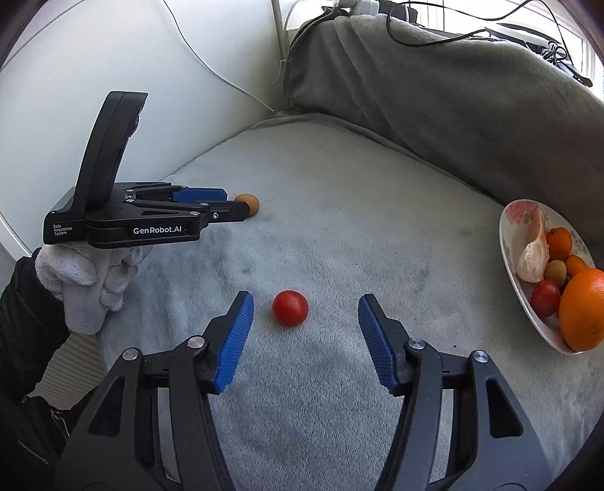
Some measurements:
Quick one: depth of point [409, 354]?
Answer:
6.9 centimeters
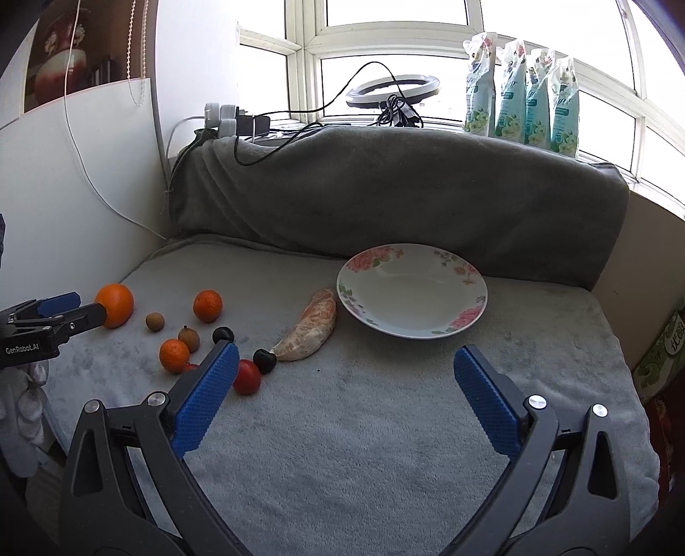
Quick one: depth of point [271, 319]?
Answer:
30.0 centimeters
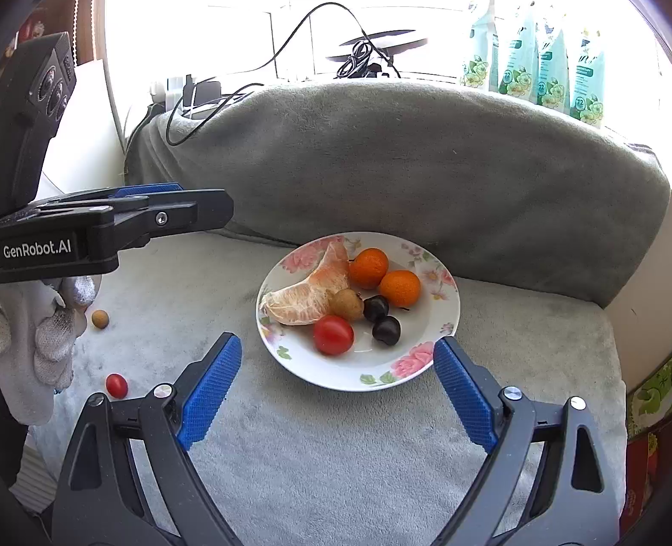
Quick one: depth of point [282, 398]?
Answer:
18.9 centimeters
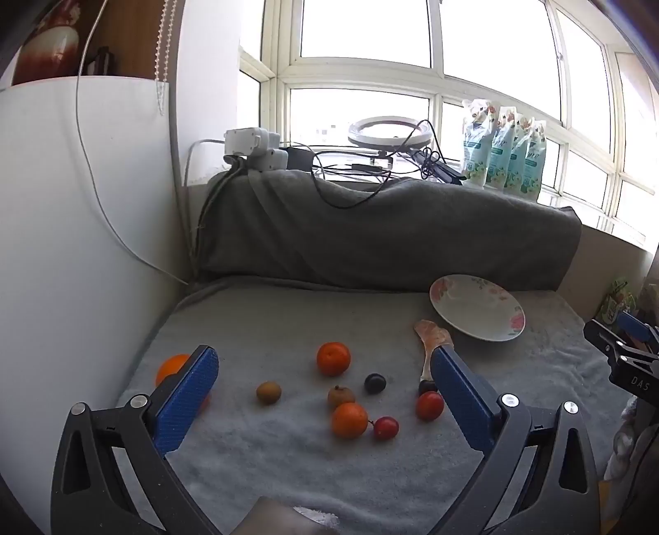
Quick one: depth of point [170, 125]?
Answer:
32.1 centimeters
